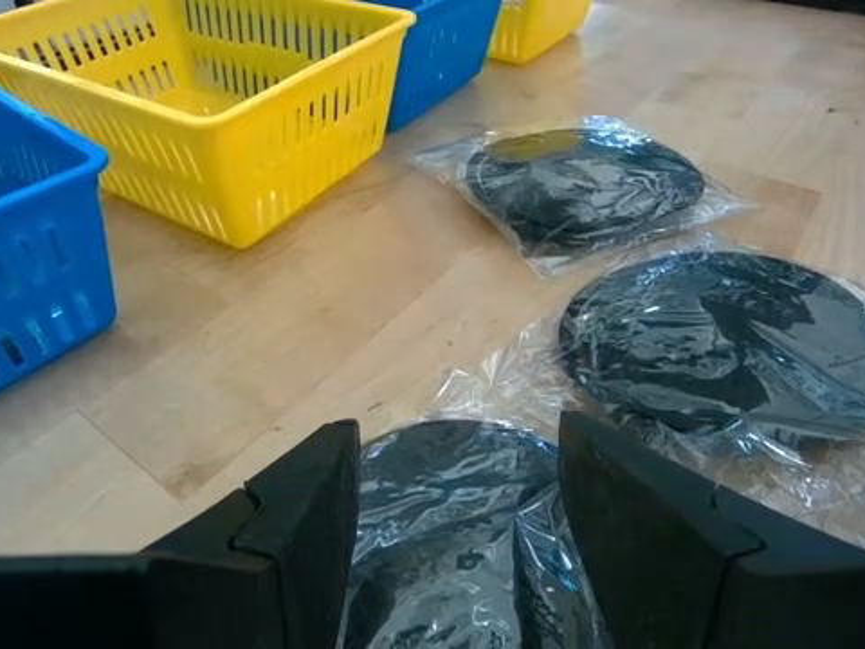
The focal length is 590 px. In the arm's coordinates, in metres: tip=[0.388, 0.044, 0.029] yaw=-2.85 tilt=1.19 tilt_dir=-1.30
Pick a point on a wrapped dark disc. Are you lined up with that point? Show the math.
Wrapped dark disc: at (449, 514)
Where the gripper would land if lowered straight down: (441, 518)
Error right in the image ≈ 0.002 m
Error up in the image ≈ 0.001 m
Image right, in the arm's axes = (cos(yaw), sin(yaw)) = (cos(-2.85), sin(-2.85)) = (-0.958, -0.287)
Image up, in the arm's axes = (-sin(yaw), cos(yaw)) = (0.287, -0.958)
Move = error right * image right + error up * image up = 0.002 * (-0.958, -0.287) + 0.001 * (0.287, -0.958) = (-0.002, -0.002) m
Target = tip + move = (0.388, 0.044) + (-0.002, -0.002) = (0.386, 0.042) m
Distance to move = sqrt((-0.002)^2 + (-0.002)^2) = 0.003 m
Lined up (within 0.02 m)? 0.003 < 0.02, so yes
